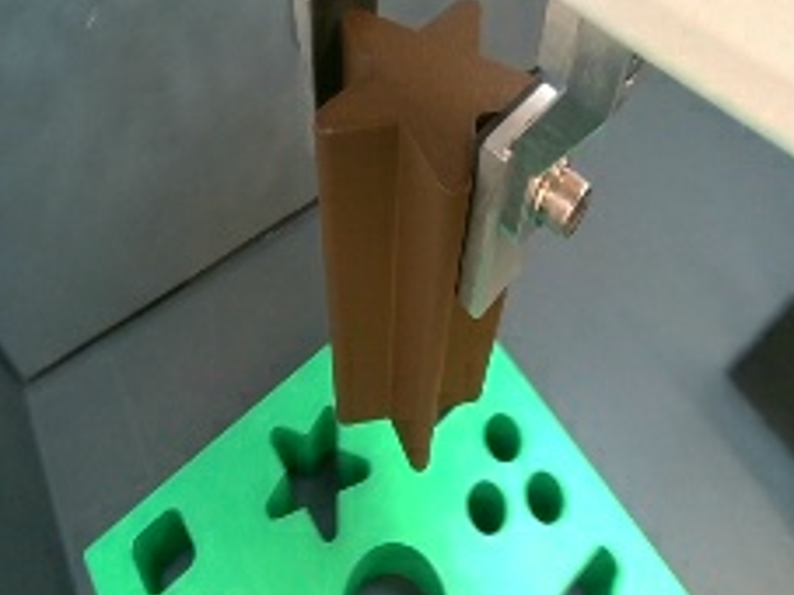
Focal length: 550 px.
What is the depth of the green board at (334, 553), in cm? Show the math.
Actual span ~ 28.3 cm
Edges: (89, 553), (655, 553)
Apparent span = 655 - 89 = 566 px
Depth = focal length * actual span / apparent span = 550 * 28.3 / 566 = 27.5 cm
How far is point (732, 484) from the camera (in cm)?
34.2
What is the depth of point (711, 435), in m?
0.356
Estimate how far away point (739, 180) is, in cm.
45.1
